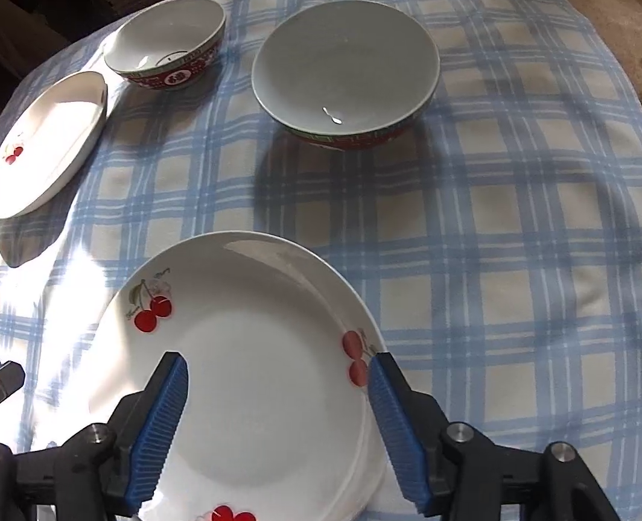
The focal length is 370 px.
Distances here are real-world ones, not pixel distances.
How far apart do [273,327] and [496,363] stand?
124mm

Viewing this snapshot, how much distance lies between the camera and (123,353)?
21.1 cm

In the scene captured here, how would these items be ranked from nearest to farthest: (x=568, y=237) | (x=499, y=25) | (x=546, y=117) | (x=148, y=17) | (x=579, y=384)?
1. (x=579, y=384)
2. (x=568, y=237)
3. (x=546, y=117)
4. (x=499, y=25)
5. (x=148, y=17)

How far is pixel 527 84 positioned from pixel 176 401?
0.909 ft

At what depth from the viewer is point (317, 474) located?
174 millimetres

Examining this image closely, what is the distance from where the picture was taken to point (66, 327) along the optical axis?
24.1 centimetres

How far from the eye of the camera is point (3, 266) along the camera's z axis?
280 millimetres

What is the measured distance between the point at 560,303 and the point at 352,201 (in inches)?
5.38

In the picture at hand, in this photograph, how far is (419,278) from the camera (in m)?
0.198

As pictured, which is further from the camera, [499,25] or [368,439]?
[499,25]

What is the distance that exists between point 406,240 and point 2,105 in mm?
1262

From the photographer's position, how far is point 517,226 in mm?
192

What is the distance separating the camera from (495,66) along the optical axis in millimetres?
224

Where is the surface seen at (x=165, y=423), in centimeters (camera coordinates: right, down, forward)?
(-4.1, 4.4, 8.7)

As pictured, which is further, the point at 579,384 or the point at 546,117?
the point at 546,117

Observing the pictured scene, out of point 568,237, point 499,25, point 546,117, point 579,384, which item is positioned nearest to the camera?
point 579,384

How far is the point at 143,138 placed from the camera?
0.280 meters

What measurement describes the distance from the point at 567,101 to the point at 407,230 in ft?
0.516

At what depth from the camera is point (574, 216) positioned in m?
0.184

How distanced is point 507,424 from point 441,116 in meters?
0.188

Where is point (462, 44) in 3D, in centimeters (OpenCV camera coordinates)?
(11.3, -16.4, 23.7)

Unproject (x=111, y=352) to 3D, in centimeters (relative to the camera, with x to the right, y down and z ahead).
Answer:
(-13.3, 6.0, 20.7)

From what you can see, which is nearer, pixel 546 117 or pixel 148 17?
pixel 546 117
